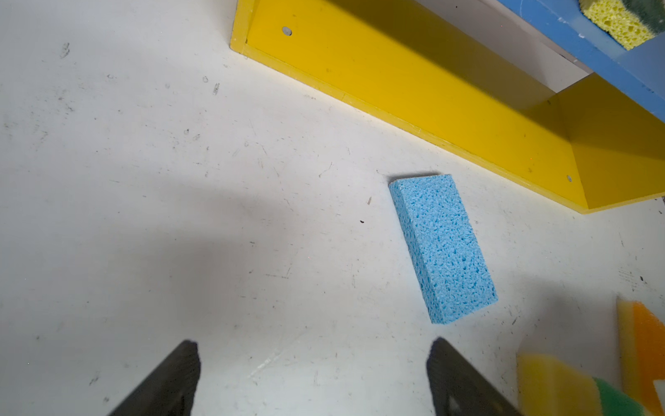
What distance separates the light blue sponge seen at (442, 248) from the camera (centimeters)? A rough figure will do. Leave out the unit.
26
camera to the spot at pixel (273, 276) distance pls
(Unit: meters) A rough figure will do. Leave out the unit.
0.20
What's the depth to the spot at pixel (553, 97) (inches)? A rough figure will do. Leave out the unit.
19
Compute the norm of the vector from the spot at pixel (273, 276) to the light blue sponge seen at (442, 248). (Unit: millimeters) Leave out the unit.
154
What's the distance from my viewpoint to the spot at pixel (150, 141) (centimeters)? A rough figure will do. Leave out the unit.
18
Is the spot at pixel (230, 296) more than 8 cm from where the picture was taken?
Yes.
